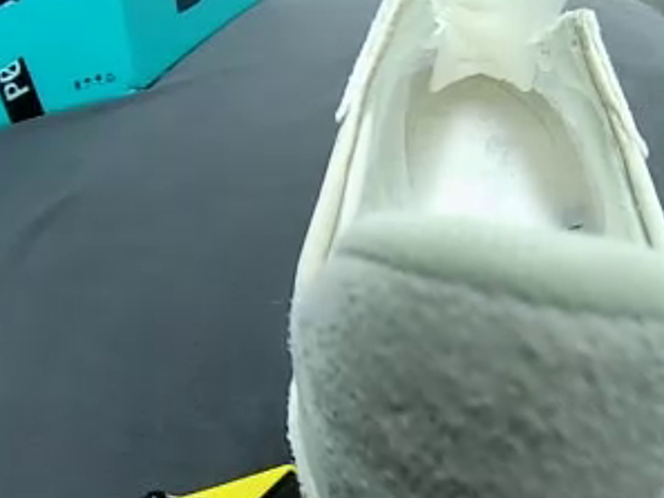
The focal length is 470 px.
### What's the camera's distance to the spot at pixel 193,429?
0.150m, roughly.

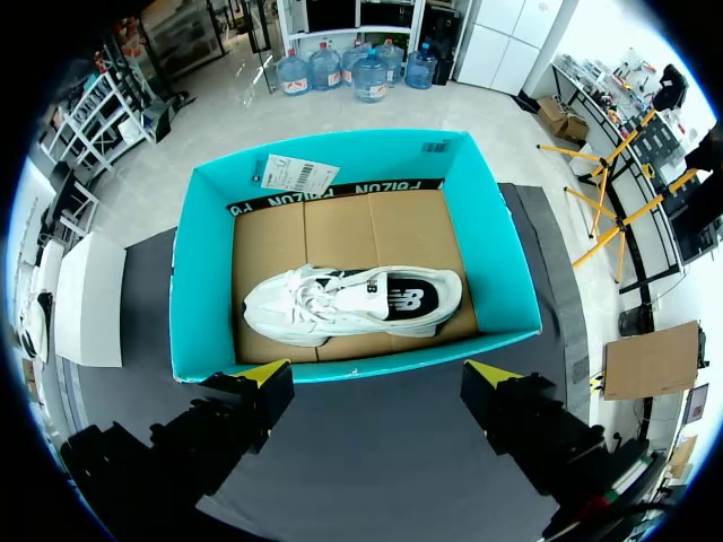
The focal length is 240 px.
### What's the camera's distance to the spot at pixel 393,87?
1.686m, roughly.

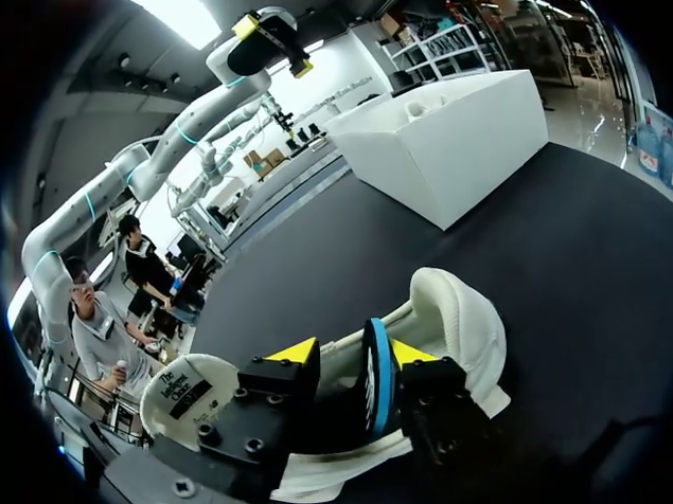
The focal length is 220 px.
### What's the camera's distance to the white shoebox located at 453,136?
0.196m, roughly.

